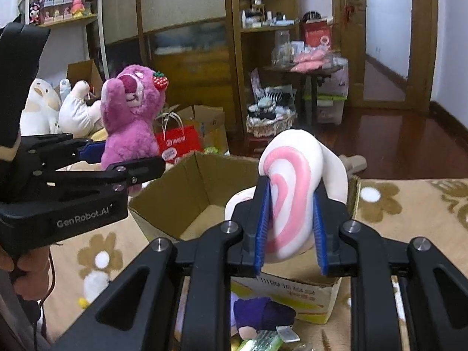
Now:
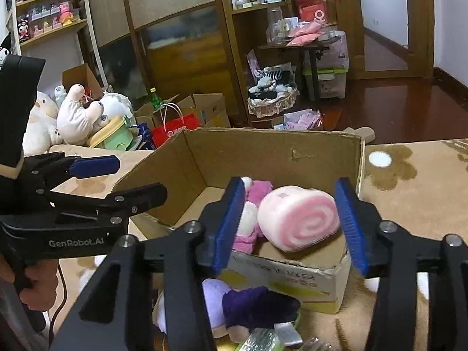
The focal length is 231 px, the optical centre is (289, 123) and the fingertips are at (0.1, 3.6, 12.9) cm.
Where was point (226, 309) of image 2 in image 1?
[236, 313]
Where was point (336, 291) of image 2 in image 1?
[329, 305]
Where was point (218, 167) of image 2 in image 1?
[221, 188]
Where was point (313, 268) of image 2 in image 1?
[315, 285]
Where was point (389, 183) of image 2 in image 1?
[376, 217]
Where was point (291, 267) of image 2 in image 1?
[296, 284]
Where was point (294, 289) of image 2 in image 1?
[293, 301]
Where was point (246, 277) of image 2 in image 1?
[252, 289]
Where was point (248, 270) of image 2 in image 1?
[255, 284]
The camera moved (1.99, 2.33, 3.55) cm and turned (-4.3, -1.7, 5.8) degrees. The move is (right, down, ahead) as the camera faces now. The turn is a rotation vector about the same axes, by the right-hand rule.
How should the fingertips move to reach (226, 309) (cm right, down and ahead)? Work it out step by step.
Match in image 1: (236, 313)
Lens distortion: too large to triangulate
Estimated depth ≈ 11.0 cm
Right of the camera ≈ -4.1 cm
Down from the camera ≈ 12.1 cm
Offset = (right, down, depth) - fingertips = (-4.1, 12.1, 11.0) - (0.1, 3.6, 12.9) = (-4.2, 8.5, -1.9) cm
If I closed now, would that point be between the fingertips? no
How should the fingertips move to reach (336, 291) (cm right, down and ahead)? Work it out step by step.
Match in image 1: (329, 305)
Lens distortion: too large to triangulate
Estimated depth ≈ 12.3 cm
Right of the camera ≈ 3.2 cm
Down from the camera ≈ 11.3 cm
Offset = (right, down, depth) - fingertips = (3.2, 11.3, 12.3) - (0.1, 3.6, 12.9) = (3.1, 7.7, -0.6) cm
If I closed now, would that point be between the fingertips? no
